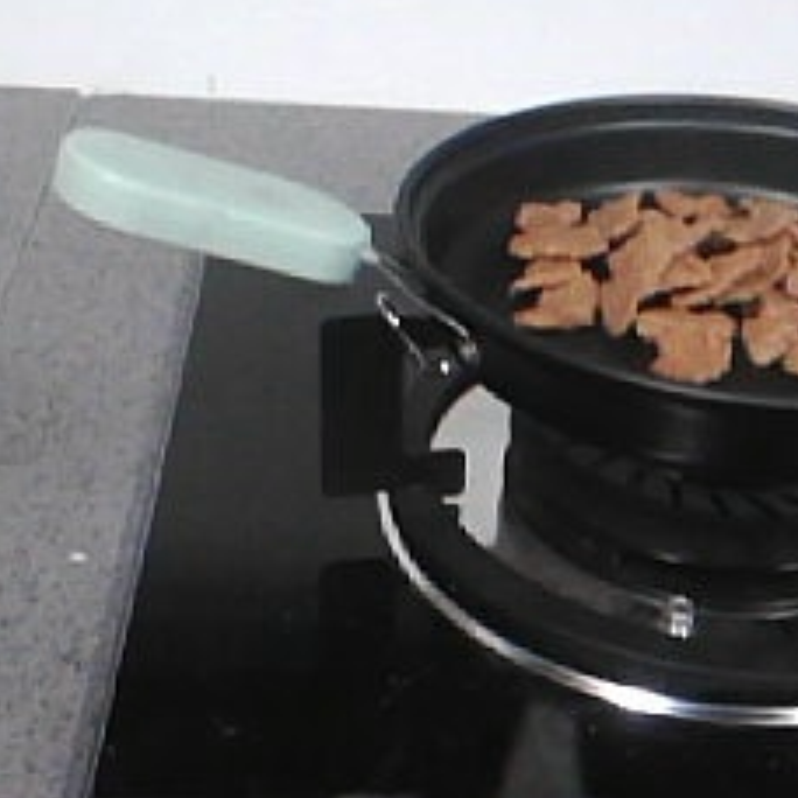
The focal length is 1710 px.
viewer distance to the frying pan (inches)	14
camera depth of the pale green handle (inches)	13
